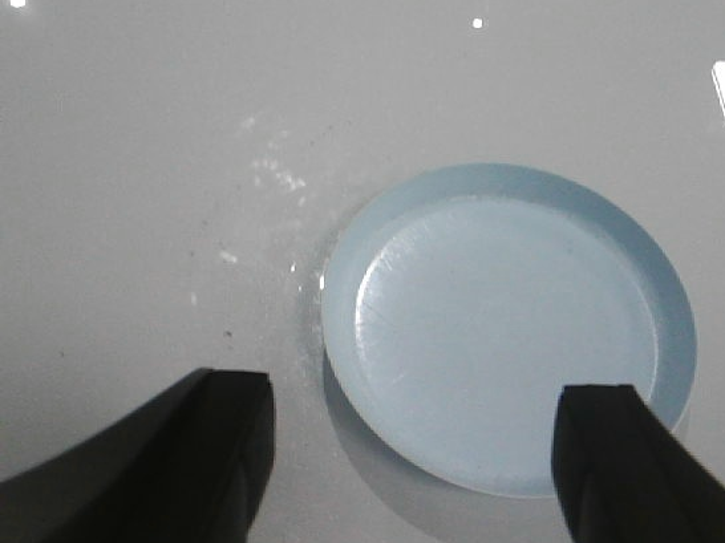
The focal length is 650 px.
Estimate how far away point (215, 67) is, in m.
0.419
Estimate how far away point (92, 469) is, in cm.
7.9
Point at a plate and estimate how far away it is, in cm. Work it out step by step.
Pixel: (487, 286)
Edge pixels: (354, 408), (653, 240)
Apparent span = √((653 − 354)² + (408 − 240)²) = 343 px
Actual span ≈ 18.0 cm
Depth = focal length × actual span / apparent span = 650 × 18.0 / 343 = 34.1 cm
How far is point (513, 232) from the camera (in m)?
0.367
